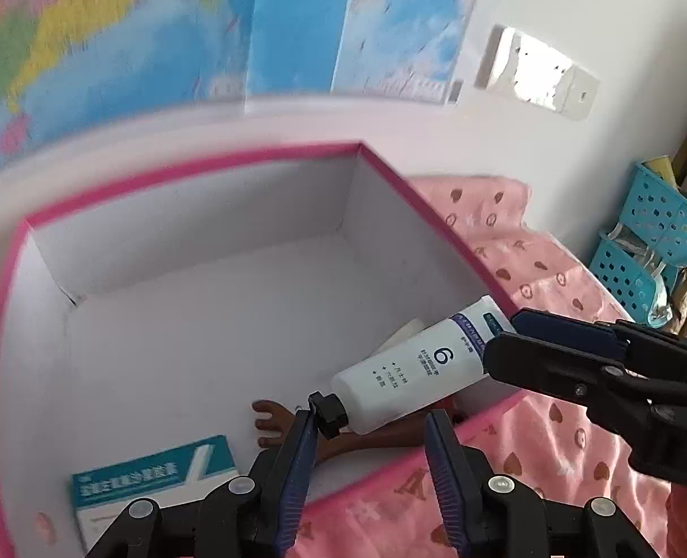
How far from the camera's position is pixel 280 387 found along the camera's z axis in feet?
0.76

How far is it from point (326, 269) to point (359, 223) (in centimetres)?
5.2

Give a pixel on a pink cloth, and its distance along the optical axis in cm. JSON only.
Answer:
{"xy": [558, 283], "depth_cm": 37.7}

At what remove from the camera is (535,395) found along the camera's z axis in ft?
0.83

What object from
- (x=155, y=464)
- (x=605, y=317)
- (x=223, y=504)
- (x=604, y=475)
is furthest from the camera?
(x=605, y=317)

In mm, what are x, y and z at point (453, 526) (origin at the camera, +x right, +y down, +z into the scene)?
(26, 58, 65)

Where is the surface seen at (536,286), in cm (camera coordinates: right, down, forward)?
(22.4, 0.3, 36.2)

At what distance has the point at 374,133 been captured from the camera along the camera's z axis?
330 millimetres

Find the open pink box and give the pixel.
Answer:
(15, 329)

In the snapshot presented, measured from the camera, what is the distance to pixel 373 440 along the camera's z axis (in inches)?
8.06

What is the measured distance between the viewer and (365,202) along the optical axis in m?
0.30

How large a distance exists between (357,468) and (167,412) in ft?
0.44

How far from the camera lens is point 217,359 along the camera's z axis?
241mm

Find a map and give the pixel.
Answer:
[145,34]

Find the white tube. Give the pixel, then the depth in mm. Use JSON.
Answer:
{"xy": [406, 368], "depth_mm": 122}

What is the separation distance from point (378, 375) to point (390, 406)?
1.2cm

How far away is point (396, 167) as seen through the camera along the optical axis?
0.37 meters

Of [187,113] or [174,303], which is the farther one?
[174,303]

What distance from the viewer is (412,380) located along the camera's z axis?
0.12 metres

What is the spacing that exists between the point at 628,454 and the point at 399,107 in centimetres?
40.6

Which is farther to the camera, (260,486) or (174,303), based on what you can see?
(174,303)
